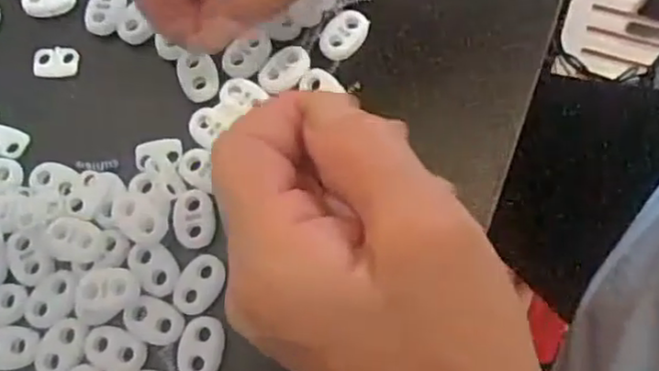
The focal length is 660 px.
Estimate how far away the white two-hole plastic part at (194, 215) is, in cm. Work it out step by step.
Opposite edges: (194, 189), (194, 249)
Actual size: about 2.2 cm
Apparent size = 249 - 189 = 60 px
Depth = focal length * actual size / apparent size = 660 * 2.2 / 60 = 24.2 cm
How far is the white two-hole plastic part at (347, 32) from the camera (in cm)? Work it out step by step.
Opposite edges: (324, 55), (364, 15)
Actual size: about 2.3 cm
Apparent size = sqrt((364 - 324)^2 + (55 - 15)^2) = 57 px
Depth = focal length * actual size / apparent size = 660 * 2.3 / 57 = 26.6 cm
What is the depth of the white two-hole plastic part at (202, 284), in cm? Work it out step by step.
Opposite edges: (216, 257), (183, 313)
Actual size: about 2.4 cm
Apparent size = sqrt((216 - 183)^2 + (313 - 257)^2) = 65 px
Depth = focal length * actual size / apparent size = 660 * 2.4 / 65 = 24.4 cm
